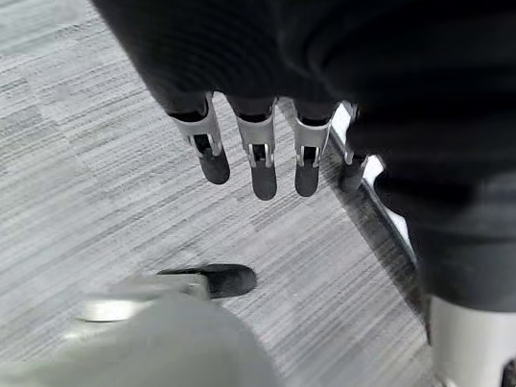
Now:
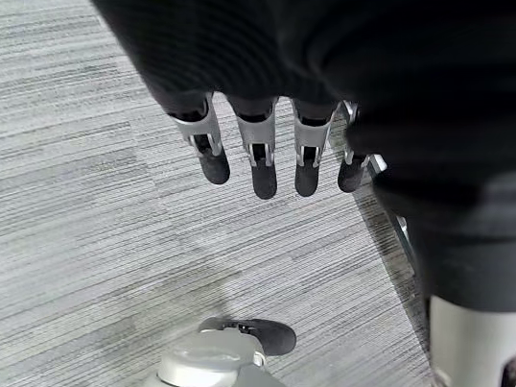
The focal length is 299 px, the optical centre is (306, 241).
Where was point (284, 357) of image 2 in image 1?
[245, 297]
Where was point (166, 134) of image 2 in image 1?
[69, 85]
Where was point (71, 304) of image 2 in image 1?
[9, 280]
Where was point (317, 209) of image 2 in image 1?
hidden
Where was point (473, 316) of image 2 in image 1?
on the gripper
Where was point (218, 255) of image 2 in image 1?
[157, 207]
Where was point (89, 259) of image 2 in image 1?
[17, 232]
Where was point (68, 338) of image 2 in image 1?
[15, 314]
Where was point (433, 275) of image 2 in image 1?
on the gripper
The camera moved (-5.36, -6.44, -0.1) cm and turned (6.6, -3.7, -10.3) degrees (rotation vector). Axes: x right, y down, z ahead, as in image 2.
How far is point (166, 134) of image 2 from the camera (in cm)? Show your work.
In image 1: (69, 85)
Lens distortion: small
Corrected for the turn = (69, 85) rotated by (-6.6, 3.7, 10.3) degrees = (136, 98)
Disparity in y = 98 − 134 = -36 px
Pixels from centre = 98 − 241 = -143 px
Depth = (focal length × move down − pixels from centre × move ahead) ÷ disparity = (299 × (-6.44) − (-143) × (-0.1)) ÷ (-36) = (-1925.56 − 14.3) ÷ (-36) = -1939.86 ÷ (-36) = 53.9 cm
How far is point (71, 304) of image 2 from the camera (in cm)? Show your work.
In image 1: (9, 280)
Lens distortion: small
Corrected for the turn = (9, 280) rotated by (-6.6, 3.7, 10.3) degrees = (37, 262)
Disparity in y = 262 − 304 = -42 px
Pixels from centre = 262 − 241 = 21 px
Depth = (focal length × move down − pixels from centre × move ahead) ÷ disparity = (299 × (-6.44) − 21 × (-0.1)) ÷ (-42) = (-1925.56 − (-2.1)) ÷ (-42) = -1923.46 ÷ (-42) = 45.8 cm
